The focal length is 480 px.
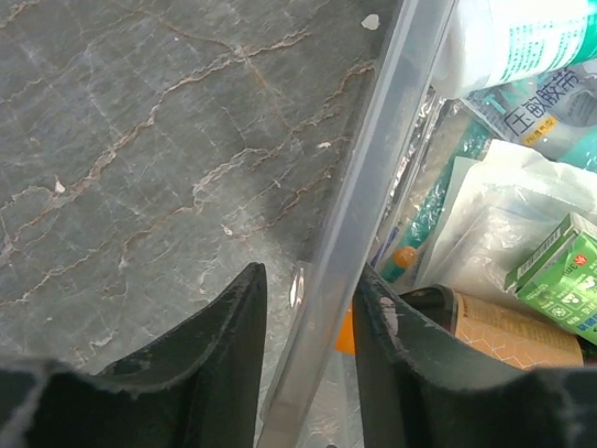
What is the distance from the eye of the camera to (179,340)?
86 millimetres

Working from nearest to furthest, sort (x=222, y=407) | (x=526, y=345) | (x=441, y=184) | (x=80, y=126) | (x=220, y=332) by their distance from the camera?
1. (x=222, y=407)
2. (x=220, y=332)
3. (x=526, y=345)
4. (x=441, y=184)
5. (x=80, y=126)

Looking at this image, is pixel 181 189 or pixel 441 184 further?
pixel 181 189

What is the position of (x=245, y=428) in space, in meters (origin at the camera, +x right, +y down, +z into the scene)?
(-0.010, 0.038, 0.089)

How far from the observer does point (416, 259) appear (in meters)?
0.19

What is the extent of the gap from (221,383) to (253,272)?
61 millimetres

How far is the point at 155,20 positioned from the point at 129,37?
0.045 ft

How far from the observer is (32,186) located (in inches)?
8.71

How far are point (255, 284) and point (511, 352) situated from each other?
97 millimetres

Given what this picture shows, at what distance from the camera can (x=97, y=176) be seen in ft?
0.72

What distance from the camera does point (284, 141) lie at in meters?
0.21

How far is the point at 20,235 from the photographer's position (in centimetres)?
22.8

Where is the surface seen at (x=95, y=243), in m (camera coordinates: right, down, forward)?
(-0.096, 0.009, 0.227)

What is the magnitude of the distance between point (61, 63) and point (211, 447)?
0.20 meters

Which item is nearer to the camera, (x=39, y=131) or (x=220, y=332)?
(x=220, y=332)

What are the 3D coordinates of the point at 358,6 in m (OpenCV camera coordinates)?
(0.025, -0.091, 0.195)

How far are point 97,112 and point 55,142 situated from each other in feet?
0.08

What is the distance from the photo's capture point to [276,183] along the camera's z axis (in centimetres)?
21.6

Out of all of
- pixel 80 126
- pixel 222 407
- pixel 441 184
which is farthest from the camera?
pixel 80 126

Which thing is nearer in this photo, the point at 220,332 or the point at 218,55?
the point at 220,332

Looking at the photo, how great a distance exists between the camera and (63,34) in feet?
0.67

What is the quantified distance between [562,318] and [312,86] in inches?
5.21

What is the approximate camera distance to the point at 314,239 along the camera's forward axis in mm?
222
